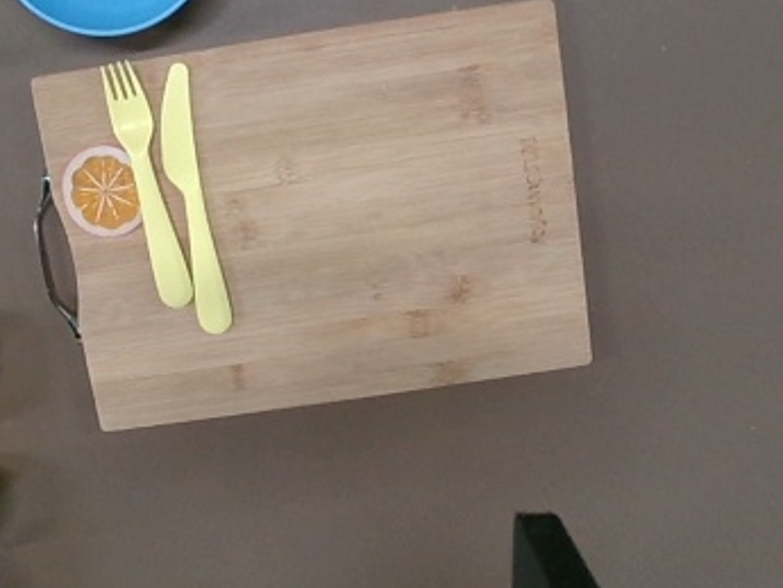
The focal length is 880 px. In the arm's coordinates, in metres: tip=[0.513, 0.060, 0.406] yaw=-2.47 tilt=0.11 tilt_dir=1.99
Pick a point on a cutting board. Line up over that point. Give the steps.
Cutting board: at (386, 162)
Spot straight below the gripper: (311, 180)
Error right in the image ~ 0.048 m
Error up in the image ~ 0.010 m
Image right, in the arm's axes = (cos(yaw), sin(yaw)) = (cos(-2.47), sin(-2.47)) = (-0.783, -0.622)
Image up, in the arm's axes = (-sin(yaw), cos(yaw)) = (0.622, -0.783)
Move = error right * image right + error up * image up = 0.048 * (-0.783, -0.622) + 0.010 * (0.622, -0.783) = (-0.031, -0.038) m
Target = tip + move = (0.513, 0.060) + (-0.031, -0.038) = (0.482, 0.022) m
Length of the move = sqrt((-0.031)**2 + (-0.038)**2) = 0.049 m
Already lined up (within 0.02 m)? 0.049 >= 0.02, so no
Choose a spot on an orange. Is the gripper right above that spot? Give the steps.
Orange: at (100, 191)
Spot straight below the gripper: (311, 180)
Error right in the image ~ -0.132 m
Error up in the image ~ -0.004 m
Image right, in the arm's axes = (cos(yaw), sin(yaw)) = (cos(-2.47), sin(-2.47)) = (-0.783, -0.622)
Image up, in the arm's axes = (-sin(yaw), cos(yaw)) = (0.622, -0.783)
Move = error right * image right + error up * image up = -0.132 * (-0.783, -0.622) + (-0.004) * (0.622, -0.783) = (0.101, 0.085) m
Target = tip + move = (0.513, 0.060) + (0.101, 0.085) = (0.614, 0.145) m
Length of the move = sqrt(0.101**2 + 0.085**2) = 0.132 m
Lined up (within 0.02 m)? 0.132 >= 0.02, so no
